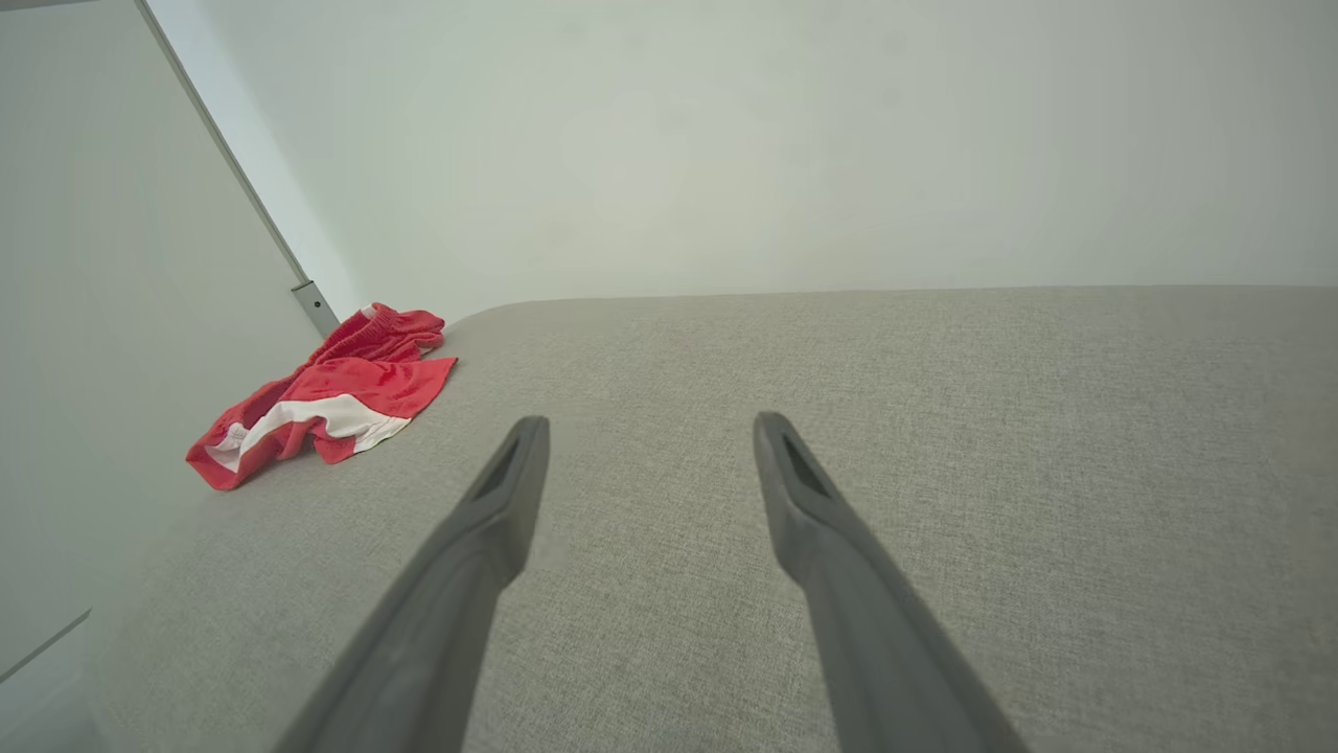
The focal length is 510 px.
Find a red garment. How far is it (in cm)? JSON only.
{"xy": [346, 416], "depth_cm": 38.8}
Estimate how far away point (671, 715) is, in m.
0.171
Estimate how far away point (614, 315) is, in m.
0.471
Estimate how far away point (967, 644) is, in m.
0.159
